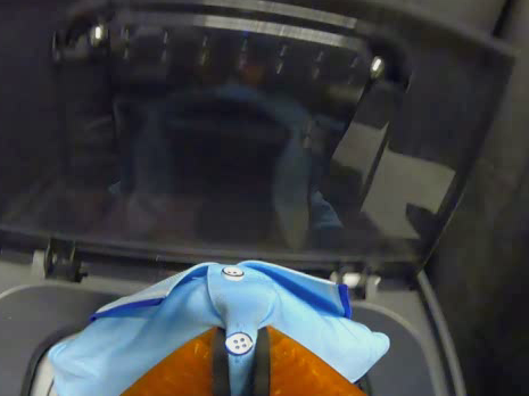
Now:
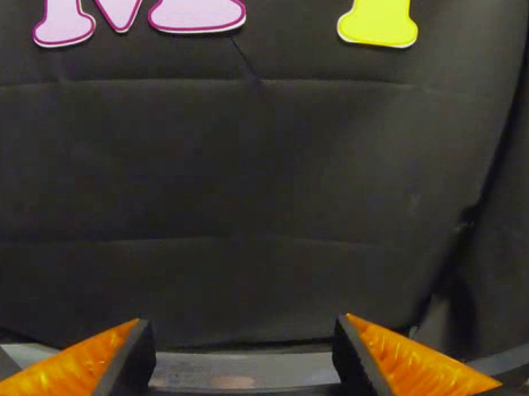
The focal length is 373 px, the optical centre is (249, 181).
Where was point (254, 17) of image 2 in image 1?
out of view
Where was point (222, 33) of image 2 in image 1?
out of view
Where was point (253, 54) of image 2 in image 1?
out of view
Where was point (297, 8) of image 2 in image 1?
out of view
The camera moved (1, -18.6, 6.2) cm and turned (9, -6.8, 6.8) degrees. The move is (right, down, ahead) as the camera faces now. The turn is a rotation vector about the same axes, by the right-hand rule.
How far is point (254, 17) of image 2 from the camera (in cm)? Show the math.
Same point in image 1: out of view, so can't triangulate
Estimated depth ~ 45.8 cm
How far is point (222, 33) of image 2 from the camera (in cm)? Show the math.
Same point in image 1: out of view, so can't triangulate
Estimated depth ~ 46.8 cm
